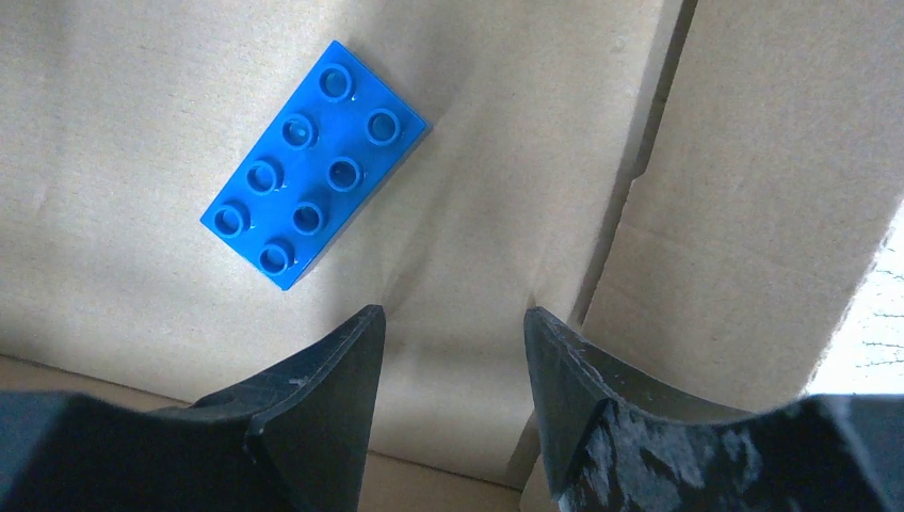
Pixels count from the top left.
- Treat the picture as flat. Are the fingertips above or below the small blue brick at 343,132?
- below
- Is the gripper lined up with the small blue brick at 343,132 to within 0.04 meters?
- no
